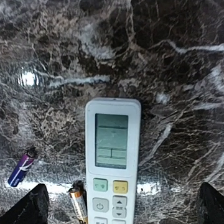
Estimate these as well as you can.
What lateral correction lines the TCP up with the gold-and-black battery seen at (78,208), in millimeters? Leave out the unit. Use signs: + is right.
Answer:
-36
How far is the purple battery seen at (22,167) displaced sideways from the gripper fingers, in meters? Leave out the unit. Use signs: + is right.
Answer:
-0.08
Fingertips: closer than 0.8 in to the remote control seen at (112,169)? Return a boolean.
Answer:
False
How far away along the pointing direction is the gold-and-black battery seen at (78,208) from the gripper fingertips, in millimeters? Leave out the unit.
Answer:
36
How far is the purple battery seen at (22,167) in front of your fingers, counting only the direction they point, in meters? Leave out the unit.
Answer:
0.05
